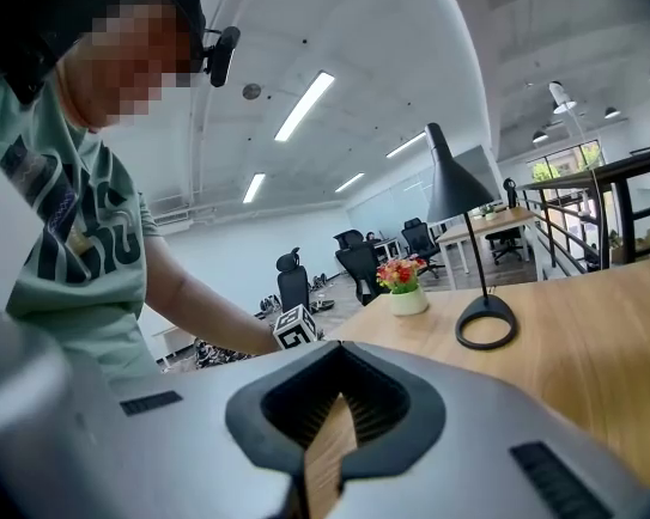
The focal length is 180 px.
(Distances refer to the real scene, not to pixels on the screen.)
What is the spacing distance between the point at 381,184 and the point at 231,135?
4.516m

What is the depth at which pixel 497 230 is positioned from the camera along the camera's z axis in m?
1.241

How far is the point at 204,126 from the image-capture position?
6.800ft

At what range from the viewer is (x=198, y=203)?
3997 mm

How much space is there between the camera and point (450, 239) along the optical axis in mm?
1614

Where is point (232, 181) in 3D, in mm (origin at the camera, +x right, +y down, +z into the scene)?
(-2475, -2054, 4359)

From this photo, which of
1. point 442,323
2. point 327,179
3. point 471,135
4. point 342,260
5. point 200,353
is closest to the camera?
point 442,323

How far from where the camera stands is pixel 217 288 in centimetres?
433.6

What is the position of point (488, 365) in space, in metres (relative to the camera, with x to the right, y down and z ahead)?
(0.295, 0.199, 0.226)

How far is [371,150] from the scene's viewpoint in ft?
17.155

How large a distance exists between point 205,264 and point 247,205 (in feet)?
6.485

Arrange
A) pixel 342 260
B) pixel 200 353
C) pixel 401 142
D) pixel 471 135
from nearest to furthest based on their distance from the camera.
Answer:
pixel 342 260, pixel 200 353, pixel 471 135, pixel 401 142

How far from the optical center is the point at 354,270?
1.859 meters

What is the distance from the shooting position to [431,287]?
2424mm

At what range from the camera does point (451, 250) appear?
388.5 cm

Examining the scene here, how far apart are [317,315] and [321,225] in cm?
383.9

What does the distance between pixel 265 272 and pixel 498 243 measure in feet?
18.677

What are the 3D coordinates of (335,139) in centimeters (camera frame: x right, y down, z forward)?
(22.7, -310.9, 414.3)

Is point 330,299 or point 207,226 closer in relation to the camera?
point 330,299

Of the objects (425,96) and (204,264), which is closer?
(425,96)

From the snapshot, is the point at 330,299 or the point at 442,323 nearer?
the point at 442,323

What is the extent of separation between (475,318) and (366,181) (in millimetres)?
6239

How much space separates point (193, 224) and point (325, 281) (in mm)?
4266
